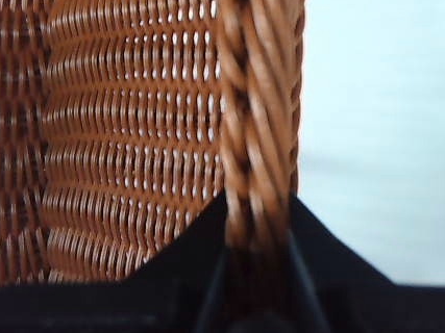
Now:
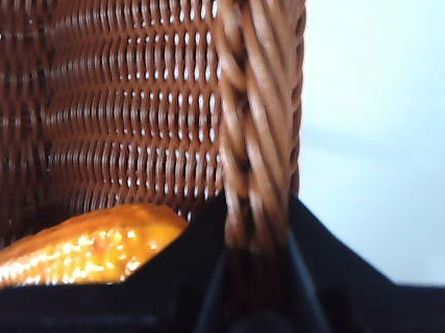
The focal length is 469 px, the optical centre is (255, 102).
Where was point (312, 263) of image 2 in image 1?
on the gripper
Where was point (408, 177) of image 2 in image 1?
[355, 196]
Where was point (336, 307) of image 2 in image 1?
on the gripper
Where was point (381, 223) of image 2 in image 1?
hidden
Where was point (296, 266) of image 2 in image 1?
on the gripper
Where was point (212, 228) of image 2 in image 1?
on the gripper
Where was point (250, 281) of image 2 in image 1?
on the gripper
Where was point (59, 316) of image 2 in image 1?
on the gripper
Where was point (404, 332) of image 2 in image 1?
on the gripper
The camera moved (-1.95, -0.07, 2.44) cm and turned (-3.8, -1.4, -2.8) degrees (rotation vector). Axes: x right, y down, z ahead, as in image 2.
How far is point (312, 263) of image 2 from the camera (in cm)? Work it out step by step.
In image 1: it moves with the camera, so can't triangulate
Estimated depth ≈ 8.6 cm
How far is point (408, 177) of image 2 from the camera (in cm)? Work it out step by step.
In image 1: (355, 196)
Lens distortion: small
With the camera's turn undone = (355, 196) rotated by (3.8, 1.4, 2.8) degrees = (362, 169)
Parallax in x = 362 - 408 = -46 px
Pixels from centre = 362 - 255 = 107 px
Depth = (focal length × move right - pixels from centre × move ahead) / parallax = (469 × (-1.95) - 107 × 2.44) / (-46) = (-914.55 - 261.08) / (-46) = -1175.63 / (-46) = 25.6 cm
